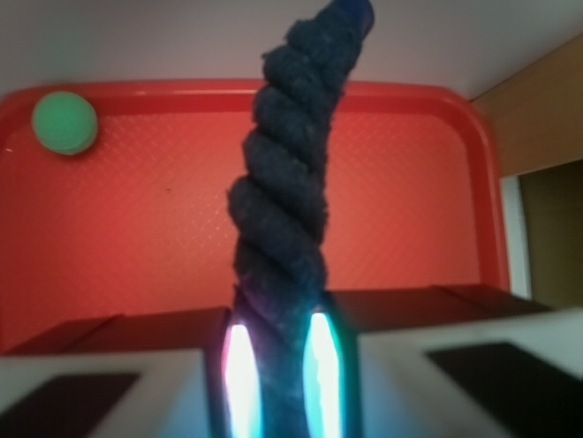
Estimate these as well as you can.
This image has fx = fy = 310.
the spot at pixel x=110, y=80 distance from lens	20.7 centimeters
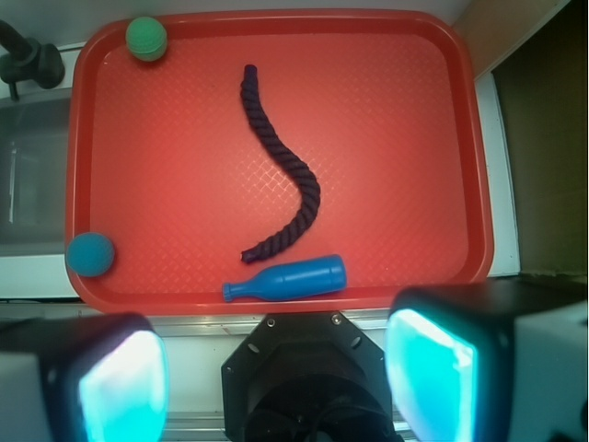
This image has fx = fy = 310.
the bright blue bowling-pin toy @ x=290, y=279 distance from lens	26.8 centimeters
